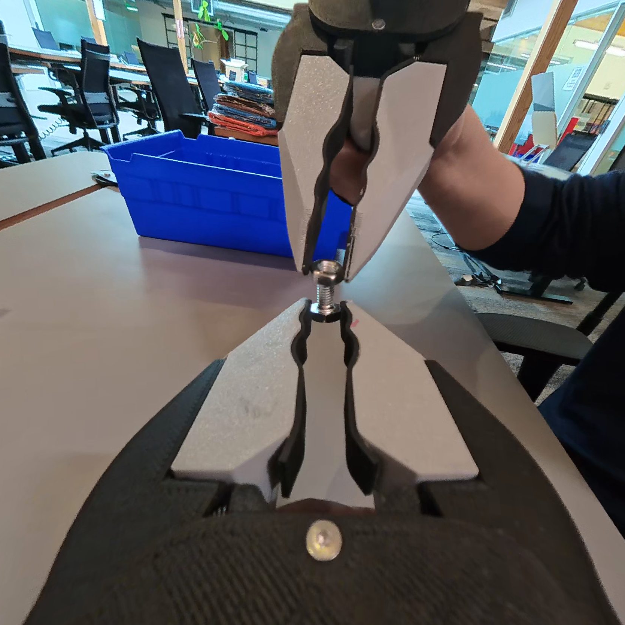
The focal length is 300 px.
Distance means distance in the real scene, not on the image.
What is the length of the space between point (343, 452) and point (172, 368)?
5.77 inches

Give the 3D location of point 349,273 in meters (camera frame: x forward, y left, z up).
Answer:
(0.125, -0.016, 0.016)

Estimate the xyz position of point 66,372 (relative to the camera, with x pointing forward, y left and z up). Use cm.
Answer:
(22.6, 17.6, -4.4)

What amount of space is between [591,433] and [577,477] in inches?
4.55

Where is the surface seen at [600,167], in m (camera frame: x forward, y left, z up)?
(3.823, -3.745, 1.862)

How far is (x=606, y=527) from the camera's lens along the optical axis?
0.171 m

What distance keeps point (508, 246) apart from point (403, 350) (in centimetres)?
26.0

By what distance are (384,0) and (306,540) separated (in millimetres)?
204

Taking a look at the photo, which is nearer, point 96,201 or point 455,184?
point 455,184

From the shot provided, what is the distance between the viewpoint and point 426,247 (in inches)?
21.03

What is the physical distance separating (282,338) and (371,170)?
0.078 m

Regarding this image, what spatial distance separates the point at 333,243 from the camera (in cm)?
40.3

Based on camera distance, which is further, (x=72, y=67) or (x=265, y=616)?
(x=72, y=67)

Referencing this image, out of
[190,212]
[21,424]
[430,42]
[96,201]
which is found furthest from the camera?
[96,201]

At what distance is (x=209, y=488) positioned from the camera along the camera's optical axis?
0.060 metres

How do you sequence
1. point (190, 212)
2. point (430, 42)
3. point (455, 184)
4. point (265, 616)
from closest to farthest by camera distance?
1. point (265, 616)
2. point (430, 42)
3. point (455, 184)
4. point (190, 212)

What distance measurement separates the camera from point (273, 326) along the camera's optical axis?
0.366 ft

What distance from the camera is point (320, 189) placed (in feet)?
0.435

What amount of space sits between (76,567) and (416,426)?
6.9 centimetres

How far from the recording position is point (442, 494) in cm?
5.7

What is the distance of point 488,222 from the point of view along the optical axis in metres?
0.274

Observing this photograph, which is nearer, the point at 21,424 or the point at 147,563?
the point at 147,563

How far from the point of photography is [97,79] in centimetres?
308.4
